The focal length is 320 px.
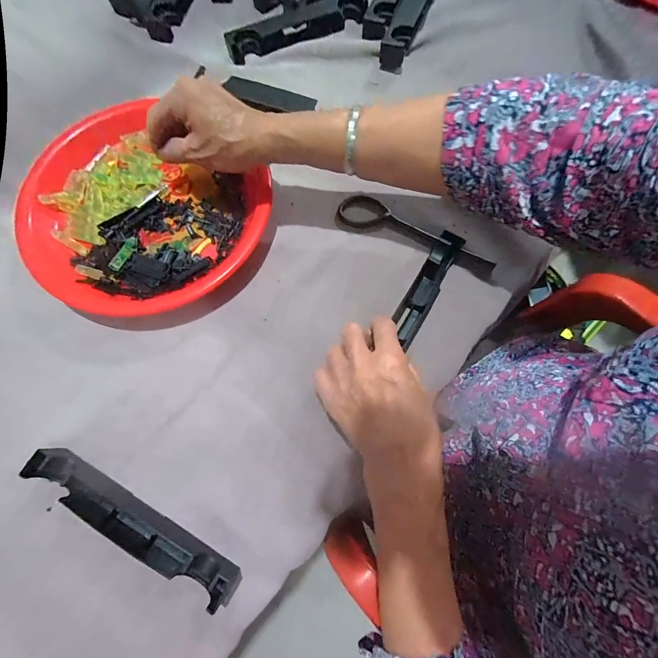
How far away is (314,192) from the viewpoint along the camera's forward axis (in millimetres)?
387

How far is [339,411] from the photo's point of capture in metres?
0.247

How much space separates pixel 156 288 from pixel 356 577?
1.094 ft

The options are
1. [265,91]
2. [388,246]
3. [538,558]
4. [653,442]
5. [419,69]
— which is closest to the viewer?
[653,442]

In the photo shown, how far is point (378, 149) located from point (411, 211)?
0.104 metres

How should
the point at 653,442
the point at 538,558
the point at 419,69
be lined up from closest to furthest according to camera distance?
the point at 653,442 → the point at 538,558 → the point at 419,69

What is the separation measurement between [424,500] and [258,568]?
0.160 m

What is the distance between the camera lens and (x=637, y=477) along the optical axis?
184mm

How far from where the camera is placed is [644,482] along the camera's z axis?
0.179 metres

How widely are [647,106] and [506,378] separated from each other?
252mm

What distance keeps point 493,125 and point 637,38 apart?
461mm

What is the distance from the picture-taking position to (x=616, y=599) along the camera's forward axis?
0.163 m

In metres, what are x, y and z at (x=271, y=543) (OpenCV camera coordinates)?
(-0.050, 0.186, 0.271)

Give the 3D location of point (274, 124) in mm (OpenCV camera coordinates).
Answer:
(-47, -171, 278)

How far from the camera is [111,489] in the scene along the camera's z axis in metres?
0.277

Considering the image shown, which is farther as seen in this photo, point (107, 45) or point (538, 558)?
point (107, 45)

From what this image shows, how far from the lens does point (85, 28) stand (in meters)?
0.447

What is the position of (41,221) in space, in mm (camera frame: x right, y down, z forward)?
(-302, -112, 339)

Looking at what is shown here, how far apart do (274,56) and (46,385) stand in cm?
48.5

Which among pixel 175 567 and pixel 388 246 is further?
pixel 388 246

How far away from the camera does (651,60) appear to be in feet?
1.532

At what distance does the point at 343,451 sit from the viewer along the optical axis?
28.3cm

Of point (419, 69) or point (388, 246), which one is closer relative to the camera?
point (388, 246)
